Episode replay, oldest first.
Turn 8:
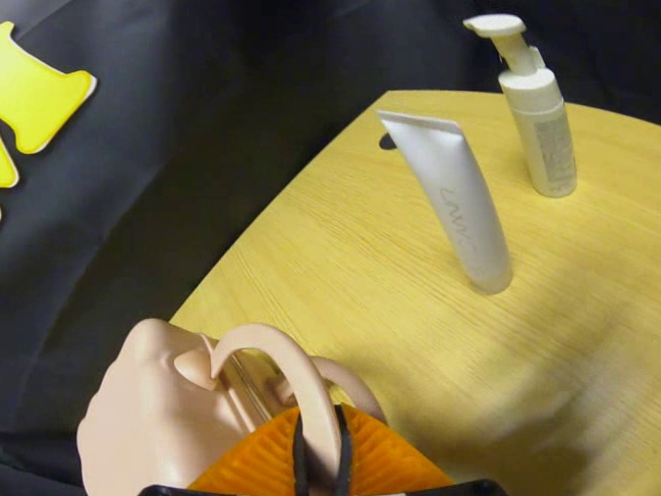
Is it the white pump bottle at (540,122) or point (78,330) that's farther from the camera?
point (78,330)

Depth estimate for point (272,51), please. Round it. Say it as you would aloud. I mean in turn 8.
fifteen inches

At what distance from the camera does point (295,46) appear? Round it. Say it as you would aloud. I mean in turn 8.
sixteen inches

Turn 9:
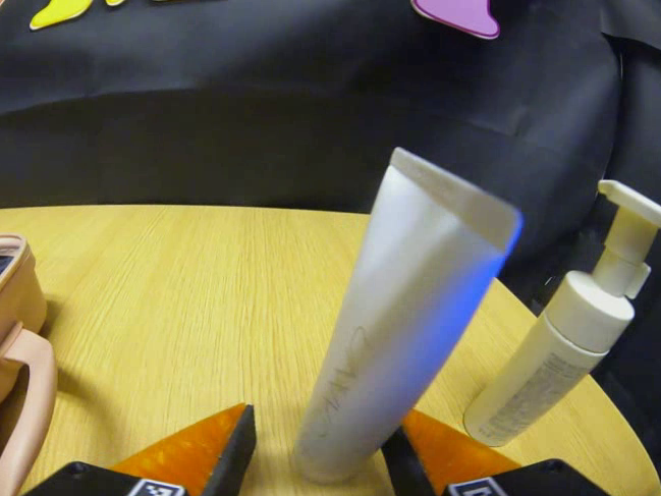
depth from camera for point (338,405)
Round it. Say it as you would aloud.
three inches

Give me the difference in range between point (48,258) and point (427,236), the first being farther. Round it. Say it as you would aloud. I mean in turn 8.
two inches

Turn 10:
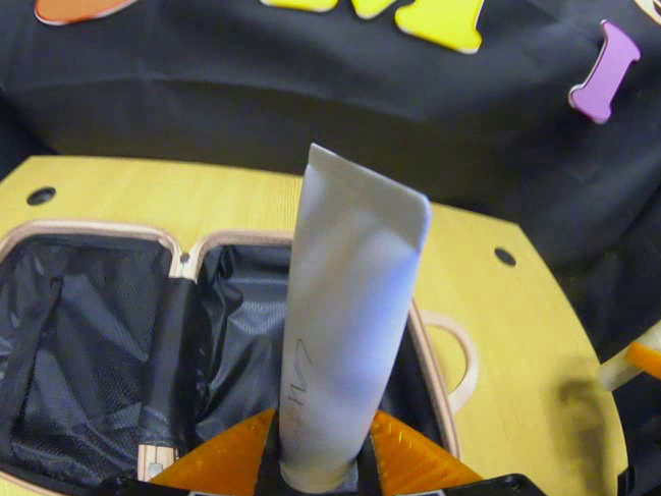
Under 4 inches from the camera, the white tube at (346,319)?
yes

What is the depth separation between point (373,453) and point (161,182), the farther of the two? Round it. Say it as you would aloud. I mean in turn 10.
fourteen inches

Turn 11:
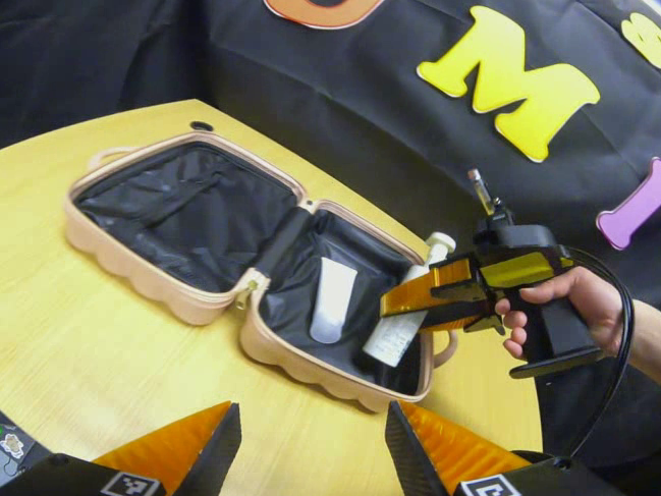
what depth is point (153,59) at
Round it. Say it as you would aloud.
twenty-four inches

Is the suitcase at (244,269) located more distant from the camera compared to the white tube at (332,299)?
no

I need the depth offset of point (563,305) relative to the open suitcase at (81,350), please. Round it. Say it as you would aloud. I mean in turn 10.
twelve inches

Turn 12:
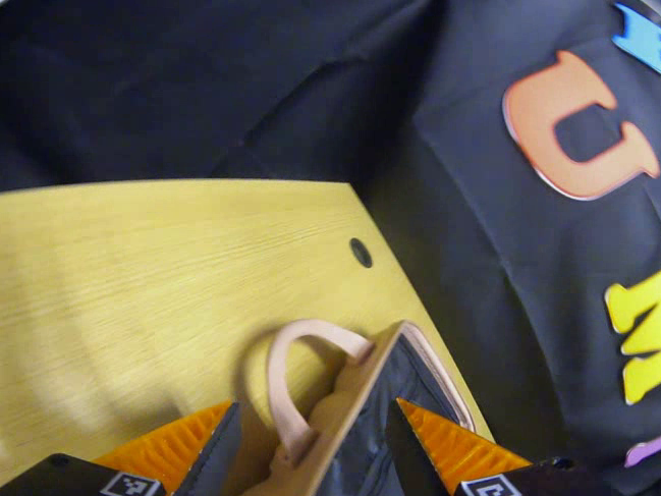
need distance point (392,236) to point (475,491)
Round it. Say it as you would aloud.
twenty-two inches

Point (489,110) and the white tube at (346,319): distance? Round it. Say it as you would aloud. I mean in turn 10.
twenty-two inches

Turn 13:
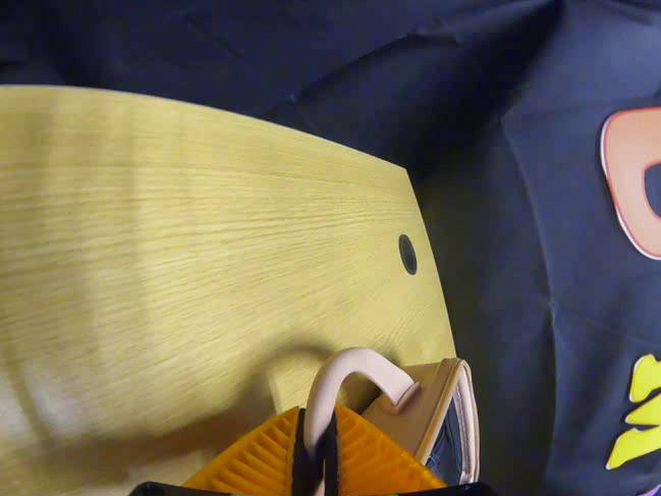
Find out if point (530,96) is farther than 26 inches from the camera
no

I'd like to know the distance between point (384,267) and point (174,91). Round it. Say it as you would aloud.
seventeen inches

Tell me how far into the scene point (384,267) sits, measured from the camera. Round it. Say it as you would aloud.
twelve inches

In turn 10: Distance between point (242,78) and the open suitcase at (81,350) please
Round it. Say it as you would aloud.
seventeen inches

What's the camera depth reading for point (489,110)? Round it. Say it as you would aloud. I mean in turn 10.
eighteen inches

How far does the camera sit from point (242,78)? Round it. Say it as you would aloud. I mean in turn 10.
sixteen inches

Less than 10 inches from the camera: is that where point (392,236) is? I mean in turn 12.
no

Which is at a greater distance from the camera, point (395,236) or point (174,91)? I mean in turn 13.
point (174,91)

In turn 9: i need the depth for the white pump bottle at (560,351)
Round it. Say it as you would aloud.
four inches

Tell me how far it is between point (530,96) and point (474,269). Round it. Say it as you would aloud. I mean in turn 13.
thirteen inches

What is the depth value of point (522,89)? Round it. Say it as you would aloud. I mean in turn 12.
seventeen inches

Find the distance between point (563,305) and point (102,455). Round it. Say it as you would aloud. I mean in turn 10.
twenty-eight inches

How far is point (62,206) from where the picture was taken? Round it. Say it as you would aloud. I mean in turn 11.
eleven inches

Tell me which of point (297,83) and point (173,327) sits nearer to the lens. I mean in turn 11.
point (173,327)

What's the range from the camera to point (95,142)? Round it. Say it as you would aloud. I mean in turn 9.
twelve inches

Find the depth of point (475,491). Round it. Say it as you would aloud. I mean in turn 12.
two inches

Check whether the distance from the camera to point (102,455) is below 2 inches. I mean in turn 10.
no

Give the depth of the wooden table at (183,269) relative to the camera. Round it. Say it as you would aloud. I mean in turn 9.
eleven inches

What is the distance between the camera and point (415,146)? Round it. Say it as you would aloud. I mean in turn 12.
twenty-one inches

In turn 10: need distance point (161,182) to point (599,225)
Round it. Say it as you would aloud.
forty inches

